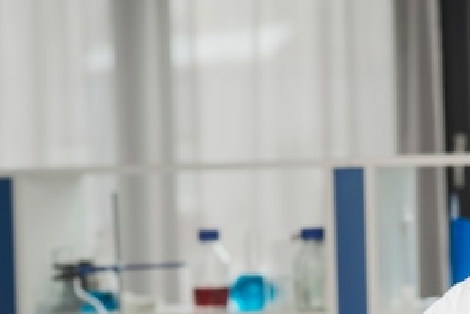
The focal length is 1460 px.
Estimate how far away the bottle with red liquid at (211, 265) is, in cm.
309.6
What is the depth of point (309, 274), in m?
3.006
